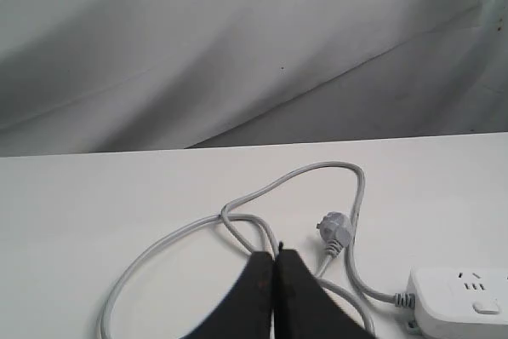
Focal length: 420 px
the power strip seen at (465, 306) approach-axis distance ahead of gripper - 0.17 m
the power strip seen at (465, 306) left/right from fingers - 0.15 m right
